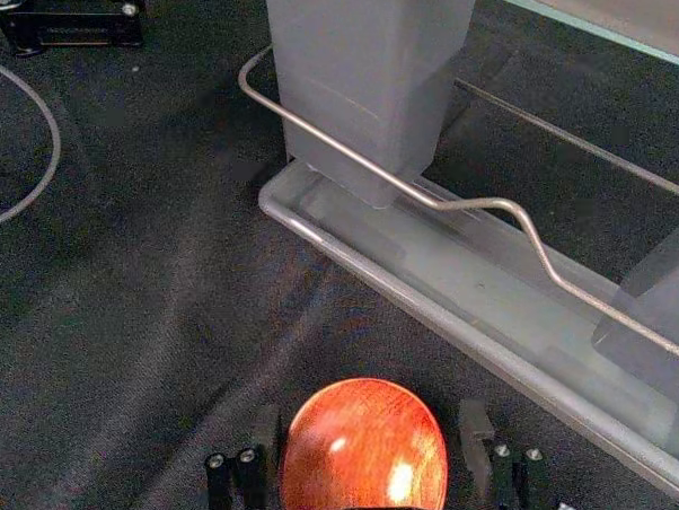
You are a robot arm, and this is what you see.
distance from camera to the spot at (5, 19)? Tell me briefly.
Roughly 0.169 m.

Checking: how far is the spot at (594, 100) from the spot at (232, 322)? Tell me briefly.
0.278 m

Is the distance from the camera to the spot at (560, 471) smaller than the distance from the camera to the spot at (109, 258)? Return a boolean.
True

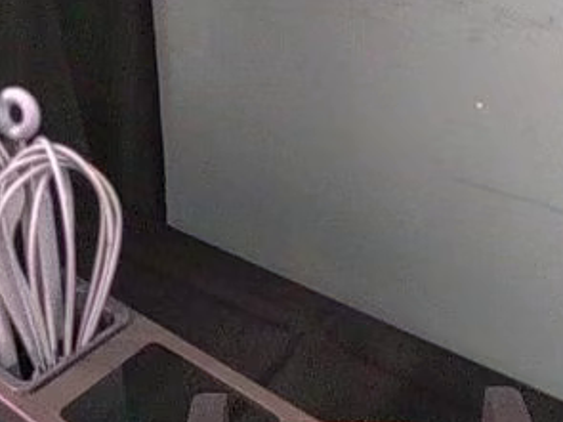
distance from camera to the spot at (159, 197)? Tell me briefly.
Roughly 1.062 m.

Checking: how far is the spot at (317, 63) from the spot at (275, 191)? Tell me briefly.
0.196 m

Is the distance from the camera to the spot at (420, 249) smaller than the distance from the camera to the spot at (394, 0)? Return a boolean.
False

